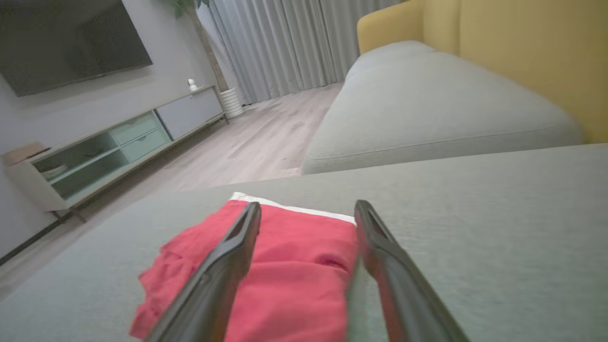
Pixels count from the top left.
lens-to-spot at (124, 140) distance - 1.85 meters
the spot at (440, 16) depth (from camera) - 1.46 meters
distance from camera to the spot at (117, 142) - 1.79 meters
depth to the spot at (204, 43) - 3.01 meters
